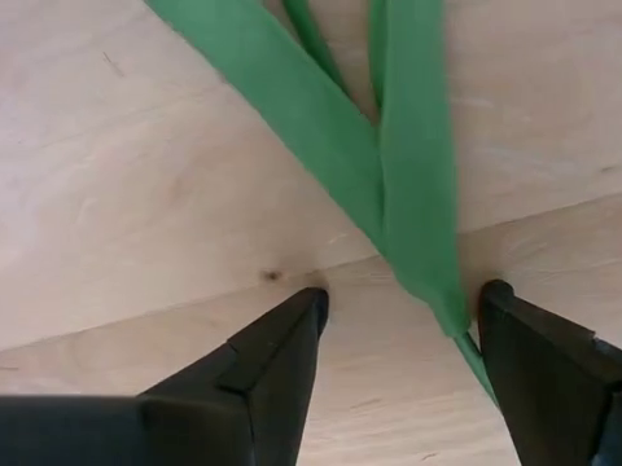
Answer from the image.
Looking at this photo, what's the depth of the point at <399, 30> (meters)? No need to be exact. 0.07 m
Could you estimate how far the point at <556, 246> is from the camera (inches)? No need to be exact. 3 in
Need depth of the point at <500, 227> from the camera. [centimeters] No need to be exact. 8 cm
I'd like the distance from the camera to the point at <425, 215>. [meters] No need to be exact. 0.08 m
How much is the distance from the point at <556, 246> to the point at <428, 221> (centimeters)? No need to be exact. 3 cm
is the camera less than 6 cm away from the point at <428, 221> no
